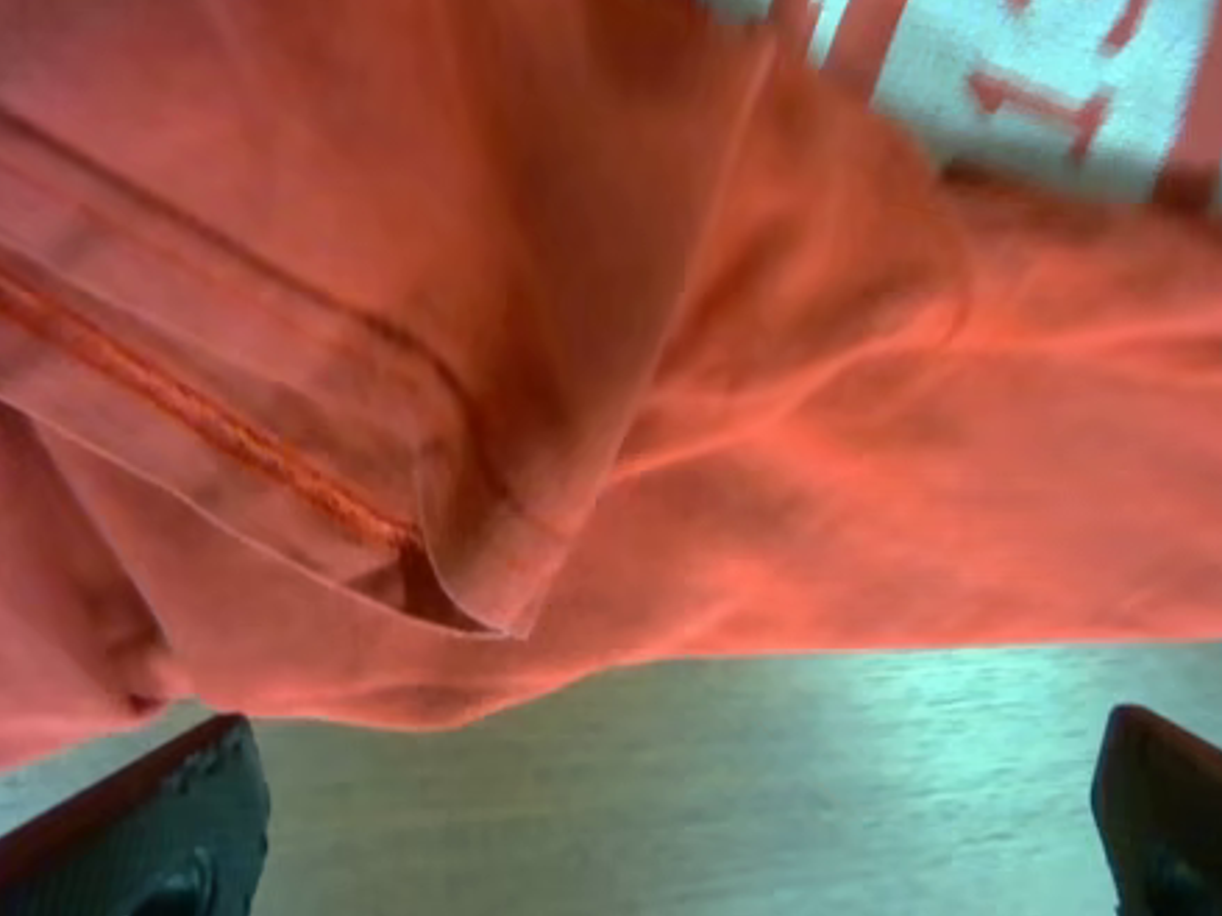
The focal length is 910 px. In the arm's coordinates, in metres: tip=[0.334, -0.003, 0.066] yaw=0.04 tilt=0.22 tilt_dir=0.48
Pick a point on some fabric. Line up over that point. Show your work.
Fabric: pixel (427, 354)
Where the gripper would land: (601, 481)
Error right in the image ≈ -0.028 m
Error up in the image ≈ 0.024 m
Image right, in the arm's axes = (cos(yaw), sin(yaw)) = (cos(0.04), sin(0.04)) = (0.999, 0.040)
Image up, in the arm's axes = (-sin(yaw), cos(yaw)) = (-0.040, 0.999)
Move = error right × image right + error up × image up = -0.028 × (0.999, 0.040) + 0.024 × (-0.040, 0.999) = (-0.029, 0.023) m
New position = tip + move = (0.334, -0.003) + (-0.029, 0.023) = (0.305, 0.020) m
Distance to move = √((-0.029)² + 0.023²) = 0.037 m
Already lined up (within 0.02 m)? 0.037 ≥ 0.02, so no
